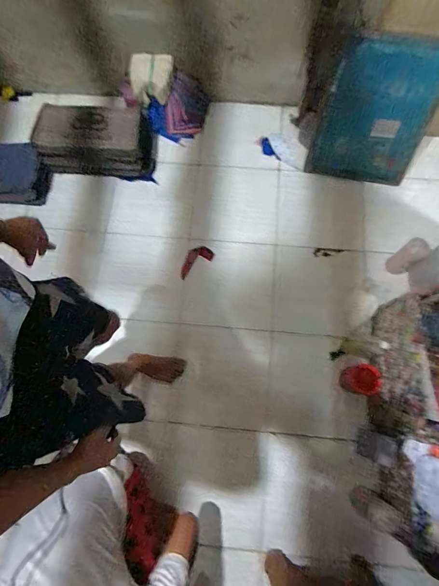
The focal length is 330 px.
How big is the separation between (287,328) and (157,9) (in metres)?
1.509

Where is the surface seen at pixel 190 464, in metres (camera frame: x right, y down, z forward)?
(-0.111, 0.659, 1.256)

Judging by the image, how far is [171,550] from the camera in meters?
0.865

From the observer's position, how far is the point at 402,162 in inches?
61.29

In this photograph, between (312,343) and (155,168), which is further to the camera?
(155,168)

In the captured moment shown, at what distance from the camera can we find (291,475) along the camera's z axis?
1255 millimetres

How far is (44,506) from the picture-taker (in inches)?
33.73

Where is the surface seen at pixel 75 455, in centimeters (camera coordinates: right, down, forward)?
(-25.9, 29.3, 58.9)

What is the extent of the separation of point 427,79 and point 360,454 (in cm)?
147.2

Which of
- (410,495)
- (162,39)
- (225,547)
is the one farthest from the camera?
(162,39)

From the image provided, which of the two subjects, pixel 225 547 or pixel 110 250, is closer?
pixel 225 547

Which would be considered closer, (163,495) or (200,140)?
(163,495)

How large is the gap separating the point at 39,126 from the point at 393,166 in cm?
165.9

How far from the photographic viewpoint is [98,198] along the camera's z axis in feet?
5.377

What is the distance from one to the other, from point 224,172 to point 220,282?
1.983 ft

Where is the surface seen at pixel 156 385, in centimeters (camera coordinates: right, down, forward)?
(-27.3, 39.8, 140.3)

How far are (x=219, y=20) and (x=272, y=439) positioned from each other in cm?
181.0

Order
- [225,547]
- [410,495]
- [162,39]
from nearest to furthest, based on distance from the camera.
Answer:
[410,495] < [225,547] < [162,39]

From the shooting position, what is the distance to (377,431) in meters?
1.159

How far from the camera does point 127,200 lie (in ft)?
5.315

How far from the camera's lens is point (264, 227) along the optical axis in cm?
158.5

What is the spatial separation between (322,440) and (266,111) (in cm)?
157.3

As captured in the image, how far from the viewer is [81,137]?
4.807 ft
